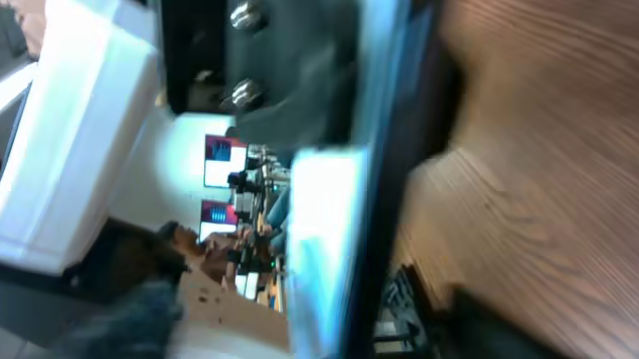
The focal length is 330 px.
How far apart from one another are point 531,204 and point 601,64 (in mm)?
133

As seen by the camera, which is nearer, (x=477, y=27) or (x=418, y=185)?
(x=477, y=27)

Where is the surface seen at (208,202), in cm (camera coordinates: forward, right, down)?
(314.1, -106.3, 22.3)

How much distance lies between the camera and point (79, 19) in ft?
0.566

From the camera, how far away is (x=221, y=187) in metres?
2.896

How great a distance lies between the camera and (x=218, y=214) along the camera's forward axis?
307.6 centimetres

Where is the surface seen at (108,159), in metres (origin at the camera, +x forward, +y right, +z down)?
(0.206, -0.134, -0.013)

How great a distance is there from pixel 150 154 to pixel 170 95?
384.4 centimetres

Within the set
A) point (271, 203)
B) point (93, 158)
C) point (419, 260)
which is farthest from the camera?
point (271, 203)

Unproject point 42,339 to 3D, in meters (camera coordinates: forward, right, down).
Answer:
(0.231, -0.197, 0.114)

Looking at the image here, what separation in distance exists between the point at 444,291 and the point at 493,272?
94 millimetres

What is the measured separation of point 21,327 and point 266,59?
0.272 m

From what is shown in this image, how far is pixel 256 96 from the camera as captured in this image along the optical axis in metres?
0.095

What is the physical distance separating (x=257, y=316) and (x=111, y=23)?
0.250 m

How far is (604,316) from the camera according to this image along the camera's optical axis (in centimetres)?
25.4

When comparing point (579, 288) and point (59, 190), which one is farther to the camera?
point (579, 288)

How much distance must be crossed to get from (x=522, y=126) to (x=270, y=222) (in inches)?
77.39

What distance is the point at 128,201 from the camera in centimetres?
344.9

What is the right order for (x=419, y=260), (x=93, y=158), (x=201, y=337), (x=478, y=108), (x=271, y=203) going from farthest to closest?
(x=271, y=203), (x=419, y=260), (x=478, y=108), (x=201, y=337), (x=93, y=158)

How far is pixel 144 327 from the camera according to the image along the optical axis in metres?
0.069

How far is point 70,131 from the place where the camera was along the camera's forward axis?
0.194 m

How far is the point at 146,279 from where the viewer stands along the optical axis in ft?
0.841

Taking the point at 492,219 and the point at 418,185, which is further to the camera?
the point at 418,185
